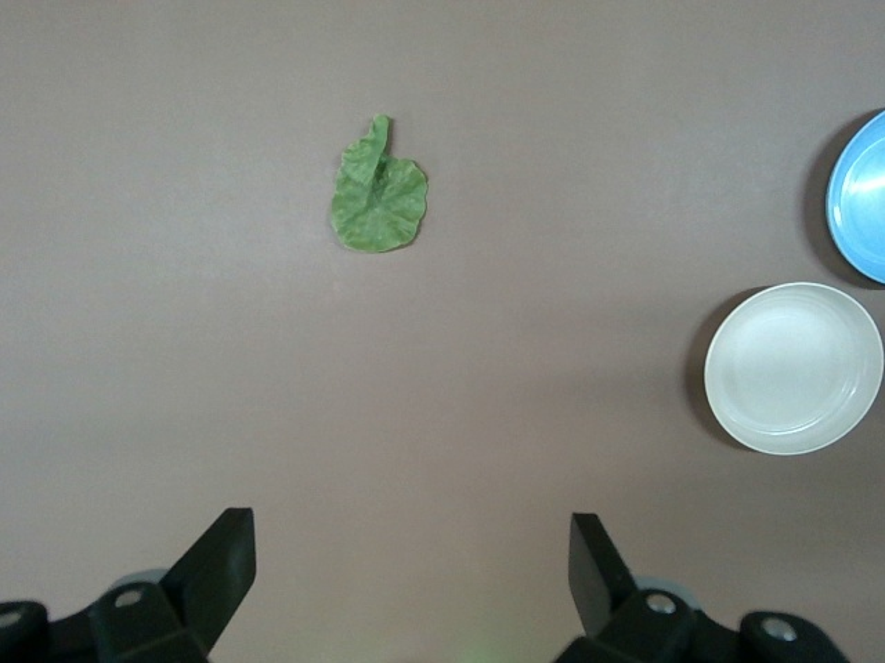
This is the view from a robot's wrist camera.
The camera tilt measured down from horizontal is 82 degrees.
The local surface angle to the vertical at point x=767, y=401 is 88 degrees.
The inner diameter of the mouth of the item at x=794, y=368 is 0.182 metres.
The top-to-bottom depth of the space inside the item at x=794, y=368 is 0.016 metres.
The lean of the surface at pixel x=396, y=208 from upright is 87 degrees.
